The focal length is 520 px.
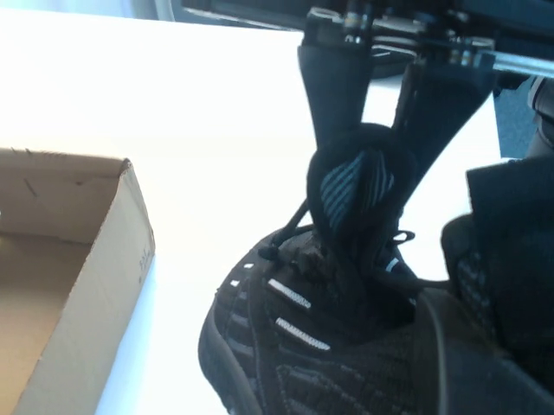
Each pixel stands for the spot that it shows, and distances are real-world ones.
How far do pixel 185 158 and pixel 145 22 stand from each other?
0.329 m

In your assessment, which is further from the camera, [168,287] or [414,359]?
[168,287]

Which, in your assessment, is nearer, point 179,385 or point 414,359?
point 414,359

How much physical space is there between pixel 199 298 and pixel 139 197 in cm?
11.2

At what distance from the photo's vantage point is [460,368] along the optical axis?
0.252 feet

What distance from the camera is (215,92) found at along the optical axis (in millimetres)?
720

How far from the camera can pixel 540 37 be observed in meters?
0.159

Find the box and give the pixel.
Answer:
(79, 260)

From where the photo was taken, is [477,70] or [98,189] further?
[98,189]

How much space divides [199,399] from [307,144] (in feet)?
1.094

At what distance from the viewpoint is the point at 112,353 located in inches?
18.06

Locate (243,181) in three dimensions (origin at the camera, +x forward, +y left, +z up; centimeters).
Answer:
(60.8, 3.5, 4.4)

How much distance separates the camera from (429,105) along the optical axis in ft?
0.548

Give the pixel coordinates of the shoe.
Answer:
[293, 346]

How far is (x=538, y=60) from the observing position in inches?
6.39

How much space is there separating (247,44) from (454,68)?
67.3cm

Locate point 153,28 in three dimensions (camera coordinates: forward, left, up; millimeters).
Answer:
(829, 189, 300)

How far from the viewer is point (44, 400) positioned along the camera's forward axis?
338mm

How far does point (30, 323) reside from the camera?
0.487 metres
